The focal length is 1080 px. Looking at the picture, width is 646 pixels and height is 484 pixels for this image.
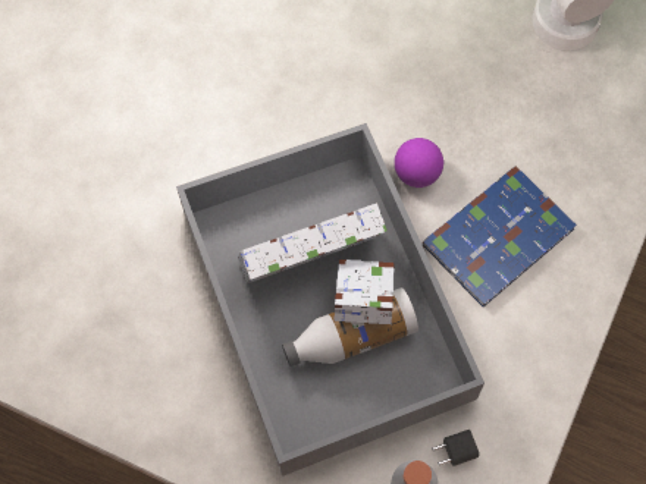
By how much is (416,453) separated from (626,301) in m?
1.12

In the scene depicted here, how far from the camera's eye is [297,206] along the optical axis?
1449 millimetres

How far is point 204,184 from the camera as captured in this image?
138.7 cm

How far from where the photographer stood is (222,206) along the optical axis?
4.758 feet

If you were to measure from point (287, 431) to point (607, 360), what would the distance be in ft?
3.66

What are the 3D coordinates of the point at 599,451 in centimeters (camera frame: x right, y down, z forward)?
(56.4, 42.7, 216.1)

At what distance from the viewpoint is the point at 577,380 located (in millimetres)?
1351

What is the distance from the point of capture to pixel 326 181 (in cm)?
146.4

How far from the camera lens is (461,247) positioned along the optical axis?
1.41 metres

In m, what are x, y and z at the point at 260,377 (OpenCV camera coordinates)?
(-0.078, 0.170, 1.355)

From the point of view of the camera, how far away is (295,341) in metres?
1.34

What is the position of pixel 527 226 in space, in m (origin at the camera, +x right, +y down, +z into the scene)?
(0.272, -0.021, 1.421)

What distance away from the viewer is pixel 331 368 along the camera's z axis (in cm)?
135.9

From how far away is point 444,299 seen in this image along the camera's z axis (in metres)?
1.32

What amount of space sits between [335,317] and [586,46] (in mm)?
583
